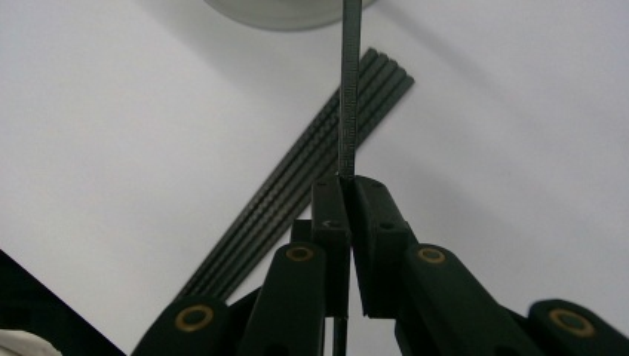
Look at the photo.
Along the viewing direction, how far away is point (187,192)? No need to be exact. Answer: Looks like 8 in.
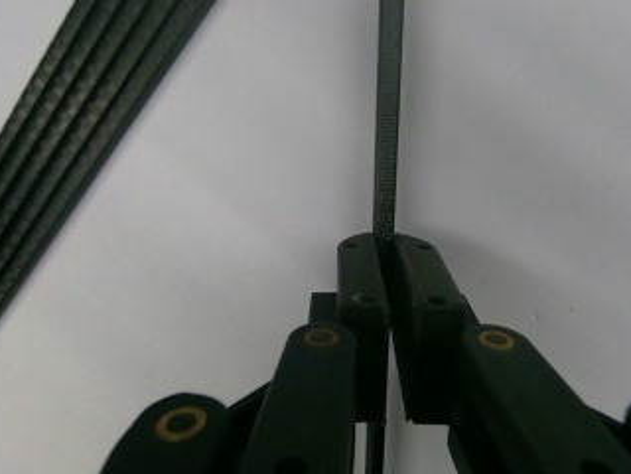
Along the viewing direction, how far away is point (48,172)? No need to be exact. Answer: Looks like 5 in.
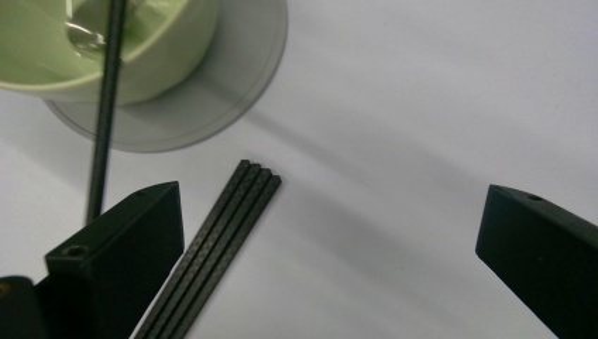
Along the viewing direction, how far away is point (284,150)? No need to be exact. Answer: Looks like 7 in.
